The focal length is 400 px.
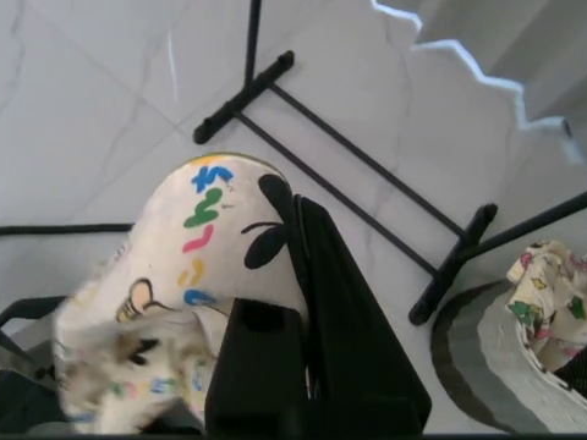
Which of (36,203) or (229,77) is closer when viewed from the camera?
(36,203)

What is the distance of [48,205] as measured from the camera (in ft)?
2.961

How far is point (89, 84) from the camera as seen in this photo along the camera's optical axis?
3.413 ft

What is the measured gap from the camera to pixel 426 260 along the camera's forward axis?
103.9 cm

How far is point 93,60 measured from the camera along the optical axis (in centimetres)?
106.9

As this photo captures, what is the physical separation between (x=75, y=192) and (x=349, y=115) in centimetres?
77.2

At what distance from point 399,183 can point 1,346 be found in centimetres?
95.5

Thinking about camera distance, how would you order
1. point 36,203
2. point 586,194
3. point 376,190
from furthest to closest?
point 376,190
point 36,203
point 586,194

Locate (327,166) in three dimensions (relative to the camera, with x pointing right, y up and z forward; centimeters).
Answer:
(9.0, 14.6, 109.3)

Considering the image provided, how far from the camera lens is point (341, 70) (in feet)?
3.975

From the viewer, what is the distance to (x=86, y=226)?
0.900m

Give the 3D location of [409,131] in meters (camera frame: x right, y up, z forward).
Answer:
(0.333, 0.258, 1.177)

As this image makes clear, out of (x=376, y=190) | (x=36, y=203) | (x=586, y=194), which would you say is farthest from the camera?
(x=376, y=190)

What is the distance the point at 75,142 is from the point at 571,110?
4.506ft

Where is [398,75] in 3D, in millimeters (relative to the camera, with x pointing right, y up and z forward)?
(318, 445, 1238)

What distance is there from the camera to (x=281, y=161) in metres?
1.065

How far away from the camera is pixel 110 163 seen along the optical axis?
3.203 feet

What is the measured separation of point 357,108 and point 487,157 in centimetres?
40.0

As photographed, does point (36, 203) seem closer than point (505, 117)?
Yes

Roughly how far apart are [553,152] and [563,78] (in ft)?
0.702

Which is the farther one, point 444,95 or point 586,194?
point 444,95

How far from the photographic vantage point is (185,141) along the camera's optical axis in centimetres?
104.1

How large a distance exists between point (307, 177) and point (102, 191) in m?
0.529
